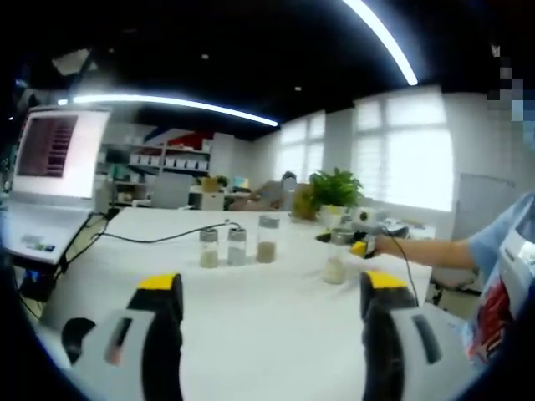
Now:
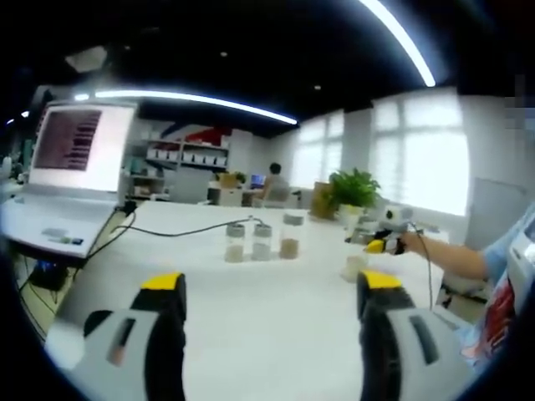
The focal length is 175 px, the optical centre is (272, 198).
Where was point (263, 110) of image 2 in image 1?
[245, 113]
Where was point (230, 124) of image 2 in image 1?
[212, 127]
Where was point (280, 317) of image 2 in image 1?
[254, 325]
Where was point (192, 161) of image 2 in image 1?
[174, 166]
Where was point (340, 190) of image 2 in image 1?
[321, 190]
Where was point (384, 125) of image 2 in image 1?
[366, 125]
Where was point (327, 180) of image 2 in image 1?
[307, 181]
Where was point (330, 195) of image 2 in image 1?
[311, 195]
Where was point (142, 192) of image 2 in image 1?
[125, 199]
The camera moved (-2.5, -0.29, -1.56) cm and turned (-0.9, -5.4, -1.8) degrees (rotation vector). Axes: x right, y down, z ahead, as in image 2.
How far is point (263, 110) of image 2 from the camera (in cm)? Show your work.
Same point in image 1: (245, 113)
Lens distortion: too large to triangulate
Depth ≈ 358.8 cm
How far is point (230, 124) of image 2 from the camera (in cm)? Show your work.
Same point in image 1: (212, 127)
Lens distortion: too large to triangulate
Depth ≈ 502.6 cm
